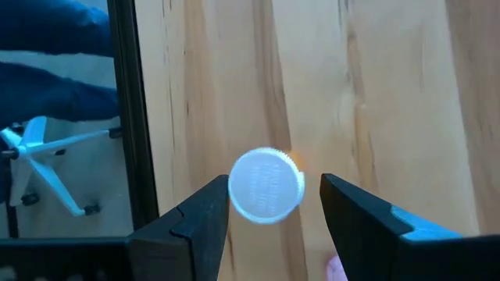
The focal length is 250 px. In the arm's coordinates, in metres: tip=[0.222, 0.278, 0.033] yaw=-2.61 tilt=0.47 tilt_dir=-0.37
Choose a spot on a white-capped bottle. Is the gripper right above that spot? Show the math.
White-capped bottle: at (266, 186)
Spot straight below the gripper: (279, 183)
Offset right in the image ≈ 0.000 m
Offset up in the image ≈ 0.002 m
Image right, in the arm's axes = (cos(yaw), sin(yaw)) = (cos(-2.61), sin(-2.61)) = (-0.862, -0.507)
Image up, in the arm's axes = (-sin(yaw), cos(yaw)) = (0.507, -0.862)
Move = offset right × image right + offset up × image up = 0.000 × (-0.862, -0.507) + 0.002 × (0.507, -0.862) = (0.001, -0.002) m
Target = tip + move = (0.222, 0.278) + (0.001, -0.002) = (0.223, 0.276) m
Length of the move = √(0.001² + (-0.002)²) = 0.002 m
Lined up (within 0.02 m)? 0.002 < 0.02, so yes
